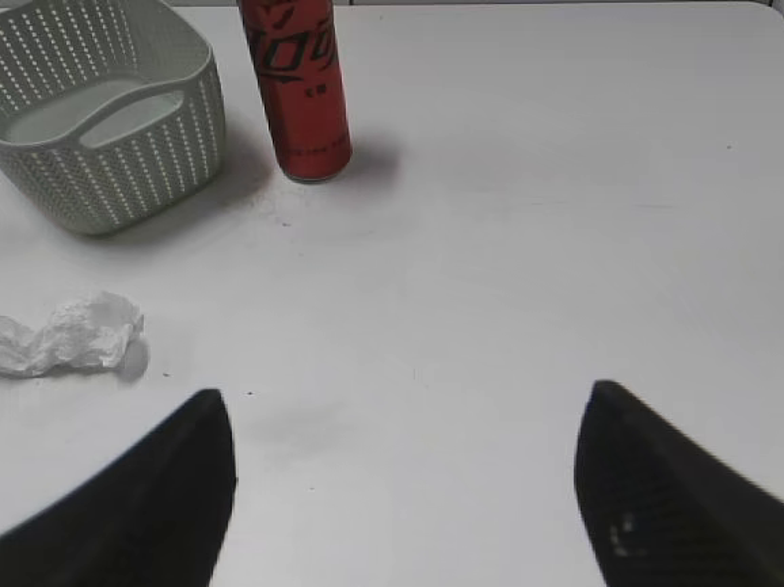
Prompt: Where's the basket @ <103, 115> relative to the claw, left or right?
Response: left

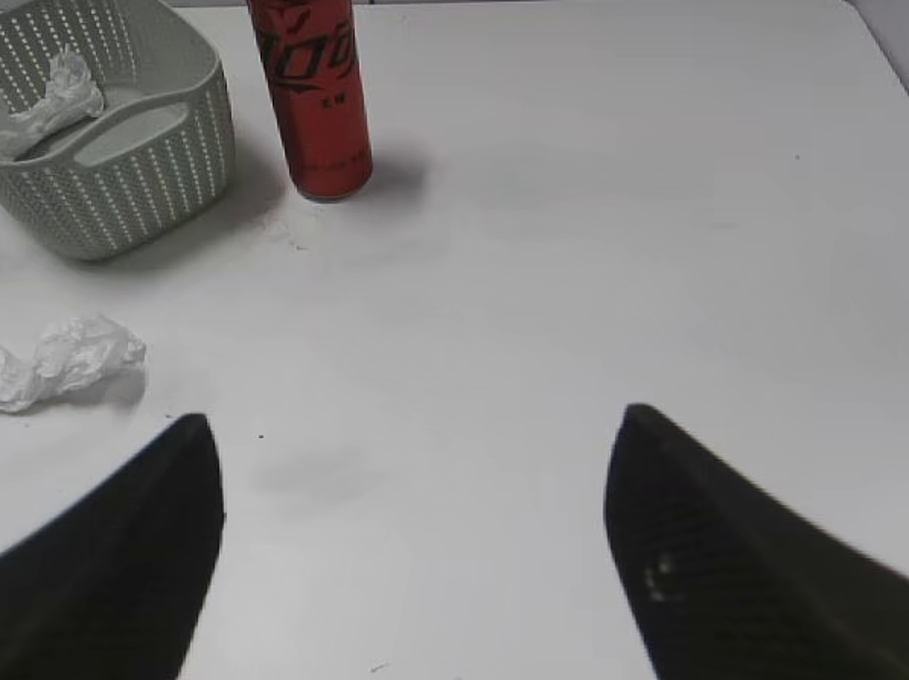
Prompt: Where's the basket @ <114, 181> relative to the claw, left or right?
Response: left

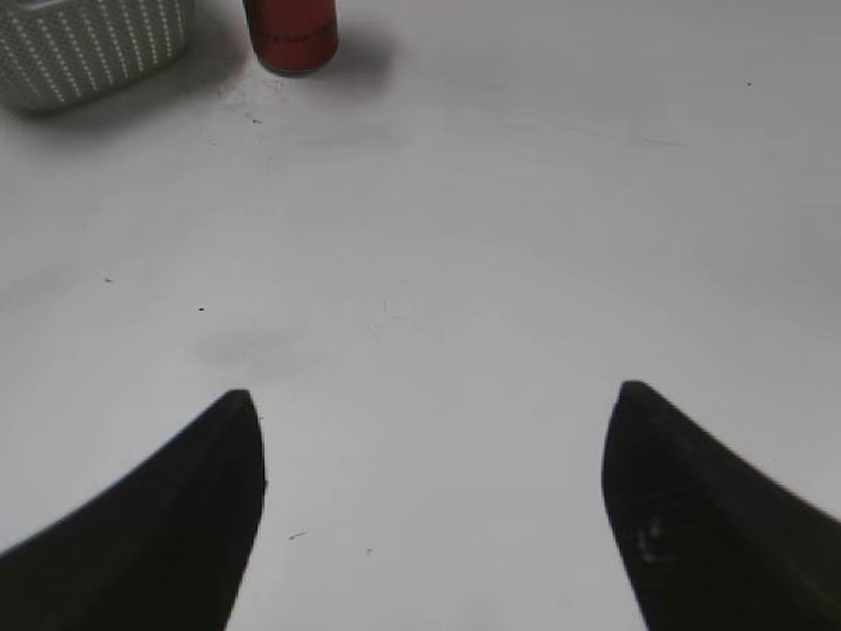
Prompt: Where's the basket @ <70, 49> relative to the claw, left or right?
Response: left

